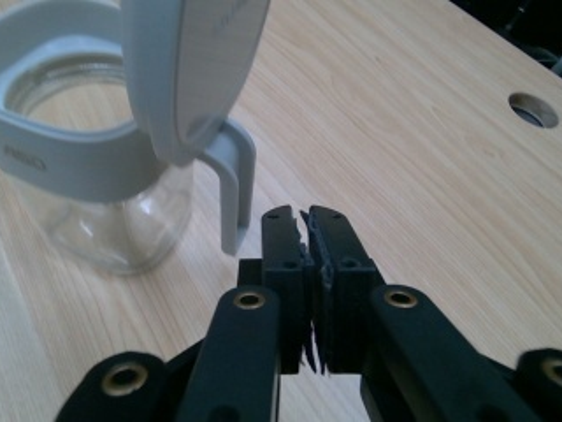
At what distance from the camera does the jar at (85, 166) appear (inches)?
5.1in
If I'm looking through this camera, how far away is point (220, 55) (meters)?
0.115m
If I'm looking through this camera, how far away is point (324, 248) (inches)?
3.5in
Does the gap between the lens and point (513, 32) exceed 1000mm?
Yes
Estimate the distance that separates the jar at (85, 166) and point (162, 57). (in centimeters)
6.2cm
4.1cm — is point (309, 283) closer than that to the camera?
No
